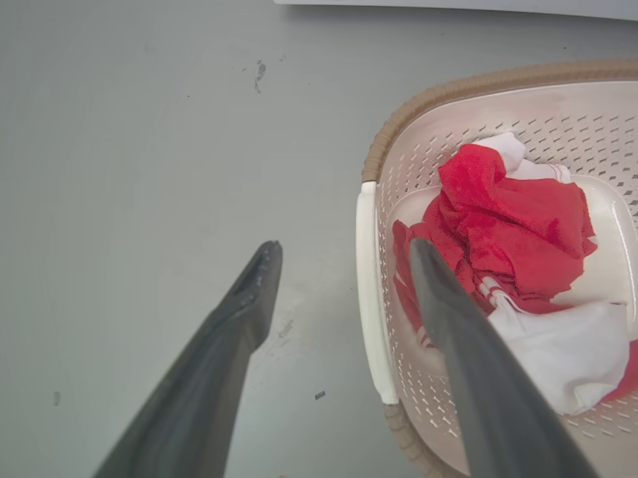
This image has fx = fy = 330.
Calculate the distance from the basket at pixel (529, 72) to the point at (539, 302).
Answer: 6.9 in.
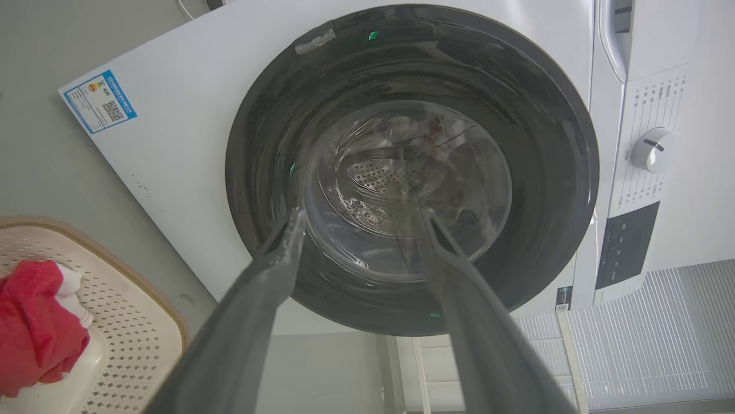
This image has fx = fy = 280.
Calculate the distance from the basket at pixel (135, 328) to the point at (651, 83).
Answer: 30.4 in.
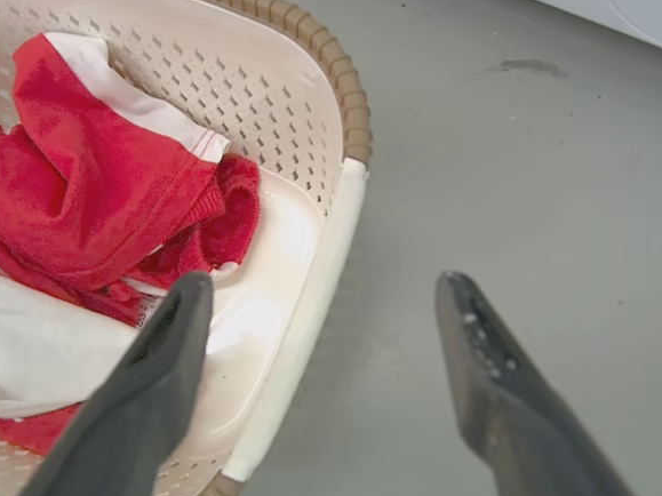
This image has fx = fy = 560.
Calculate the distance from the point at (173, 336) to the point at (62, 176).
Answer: 9.9 in.
